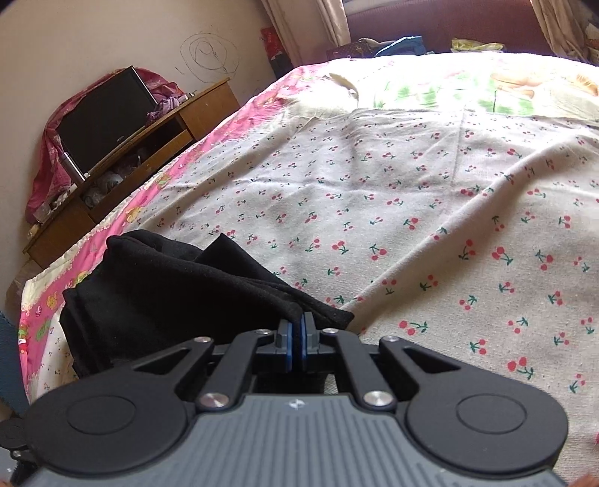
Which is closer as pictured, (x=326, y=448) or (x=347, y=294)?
(x=326, y=448)

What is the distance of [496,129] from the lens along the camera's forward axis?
0.815 ft

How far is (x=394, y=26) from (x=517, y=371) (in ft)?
6.69

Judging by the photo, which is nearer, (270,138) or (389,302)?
(389,302)

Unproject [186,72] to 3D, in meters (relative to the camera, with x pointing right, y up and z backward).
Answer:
(-0.767, 1.258, -1.563)

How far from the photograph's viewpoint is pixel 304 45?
173.7cm

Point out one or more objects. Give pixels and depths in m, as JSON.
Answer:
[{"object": "bed", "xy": [431, 195], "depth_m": 0.237}]

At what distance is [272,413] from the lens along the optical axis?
51mm

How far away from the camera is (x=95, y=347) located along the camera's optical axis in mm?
209

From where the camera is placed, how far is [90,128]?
1.13 meters

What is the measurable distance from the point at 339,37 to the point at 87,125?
5.642 feet

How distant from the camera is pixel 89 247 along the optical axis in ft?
1.95

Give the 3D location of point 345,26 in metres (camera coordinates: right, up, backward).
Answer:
(0.355, 1.588, -1.470)

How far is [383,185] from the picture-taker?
0.936ft

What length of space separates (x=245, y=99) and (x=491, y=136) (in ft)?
6.98

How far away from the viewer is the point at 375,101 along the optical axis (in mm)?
437

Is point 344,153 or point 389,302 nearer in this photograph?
point 389,302

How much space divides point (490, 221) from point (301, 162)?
11.40 inches
